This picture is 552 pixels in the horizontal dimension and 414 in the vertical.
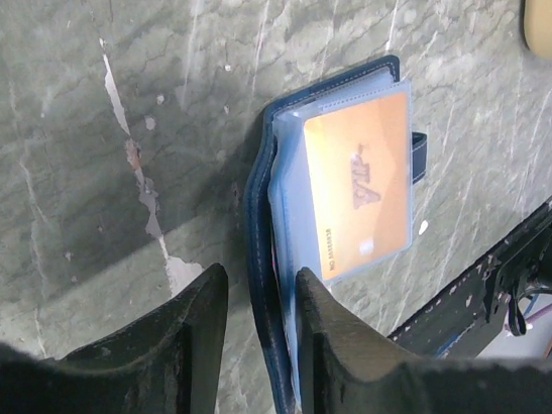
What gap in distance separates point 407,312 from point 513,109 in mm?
169

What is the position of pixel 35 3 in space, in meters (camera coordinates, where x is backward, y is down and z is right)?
(-0.119, -0.055, -0.065)

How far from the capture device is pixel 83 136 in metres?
0.137

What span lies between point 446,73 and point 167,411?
9.61 inches

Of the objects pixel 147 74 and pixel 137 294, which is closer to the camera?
pixel 147 74

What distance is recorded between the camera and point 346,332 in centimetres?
8.8

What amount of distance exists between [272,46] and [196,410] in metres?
0.134

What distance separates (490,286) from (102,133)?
0.366 m

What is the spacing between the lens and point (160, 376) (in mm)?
66

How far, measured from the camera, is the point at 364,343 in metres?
0.082

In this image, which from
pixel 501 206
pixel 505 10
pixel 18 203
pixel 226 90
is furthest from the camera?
pixel 501 206

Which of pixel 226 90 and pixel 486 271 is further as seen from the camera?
pixel 486 271

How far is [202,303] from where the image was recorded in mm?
106

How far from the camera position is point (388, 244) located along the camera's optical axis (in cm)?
23.4

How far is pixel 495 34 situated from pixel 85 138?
25.6 centimetres

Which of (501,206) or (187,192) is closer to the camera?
(187,192)

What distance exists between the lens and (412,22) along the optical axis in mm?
221

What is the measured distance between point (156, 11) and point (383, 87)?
4.22 inches

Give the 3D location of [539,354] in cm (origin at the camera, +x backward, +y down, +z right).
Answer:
(-61.2, 21.3, 37.9)

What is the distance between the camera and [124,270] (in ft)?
0.525

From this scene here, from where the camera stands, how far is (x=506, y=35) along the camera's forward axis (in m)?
0.283

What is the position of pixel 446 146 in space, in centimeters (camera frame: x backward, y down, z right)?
(-27.7, -3.8, 10.9)

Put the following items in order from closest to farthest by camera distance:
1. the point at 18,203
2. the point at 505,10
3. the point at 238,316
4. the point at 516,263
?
1. the point at 18,203
2. the point at 238,316
3. the point at 505,10
4. the point at 516,263
